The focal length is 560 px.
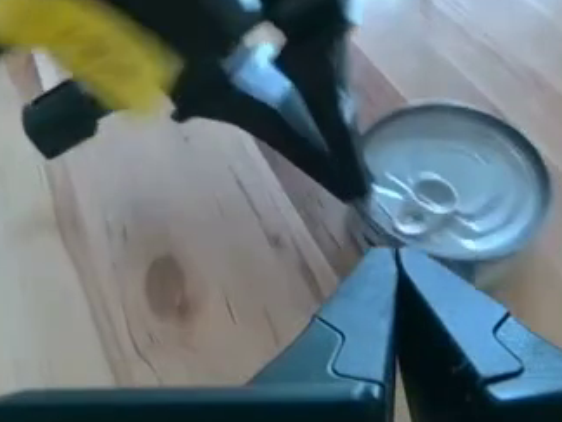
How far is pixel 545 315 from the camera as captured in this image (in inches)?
8.91

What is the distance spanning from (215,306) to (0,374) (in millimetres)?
80

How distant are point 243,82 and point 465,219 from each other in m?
0.111

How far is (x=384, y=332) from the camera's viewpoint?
0.070m

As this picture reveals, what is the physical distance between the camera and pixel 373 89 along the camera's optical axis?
31.4cm

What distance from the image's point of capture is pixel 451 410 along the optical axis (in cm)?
6.9

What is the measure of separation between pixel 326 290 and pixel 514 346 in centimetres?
17.5

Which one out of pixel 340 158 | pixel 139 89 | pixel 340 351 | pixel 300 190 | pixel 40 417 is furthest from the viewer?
pixel 300 190

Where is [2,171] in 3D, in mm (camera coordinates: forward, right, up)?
(285, -132, 20)

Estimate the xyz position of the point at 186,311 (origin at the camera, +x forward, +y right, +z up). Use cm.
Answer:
(23.5, -3.7, -4.0)

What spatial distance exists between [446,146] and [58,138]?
0.551 ft

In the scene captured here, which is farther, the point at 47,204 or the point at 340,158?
the point at 47,204

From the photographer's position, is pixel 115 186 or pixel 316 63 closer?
pixel 316 63

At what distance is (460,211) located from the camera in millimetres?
241

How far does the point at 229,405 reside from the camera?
0.036 metres

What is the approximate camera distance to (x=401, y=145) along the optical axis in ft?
0.862

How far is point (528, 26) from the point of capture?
13.74 inches

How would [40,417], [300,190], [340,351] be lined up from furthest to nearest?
[300,190], [340,351], [40,417]

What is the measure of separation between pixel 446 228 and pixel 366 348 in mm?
182

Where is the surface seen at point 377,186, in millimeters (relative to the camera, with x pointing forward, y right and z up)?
(252, 44, 11)

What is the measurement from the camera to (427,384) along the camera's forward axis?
80mm

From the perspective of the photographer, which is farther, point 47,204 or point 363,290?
point 47,204

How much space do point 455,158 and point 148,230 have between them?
0.473 feet
